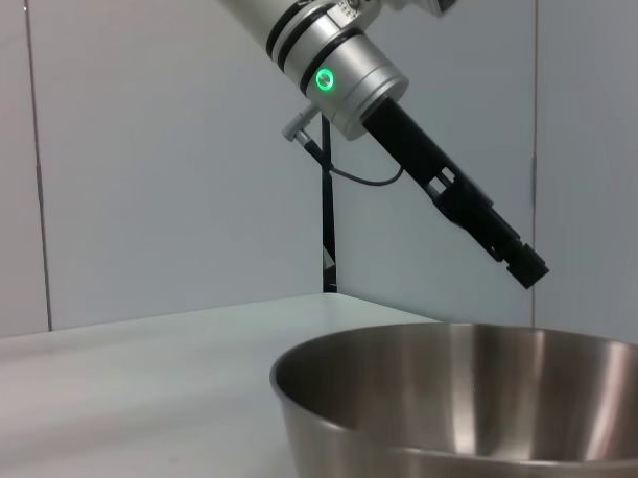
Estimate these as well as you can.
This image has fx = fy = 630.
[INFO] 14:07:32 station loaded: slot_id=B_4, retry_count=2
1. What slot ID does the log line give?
B_4
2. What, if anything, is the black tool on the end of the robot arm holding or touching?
It is not holding or touching anything.
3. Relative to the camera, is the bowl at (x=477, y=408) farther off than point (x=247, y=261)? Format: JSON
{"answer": false}
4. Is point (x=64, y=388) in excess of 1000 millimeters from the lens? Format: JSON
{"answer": false}
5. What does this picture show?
A silver robot arm with a slim black tool and a glowing green ring light reaches over a white surface with a shiny metal bowl in the foreground, in front of pale wall panels.
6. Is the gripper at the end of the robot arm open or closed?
It looks closed.
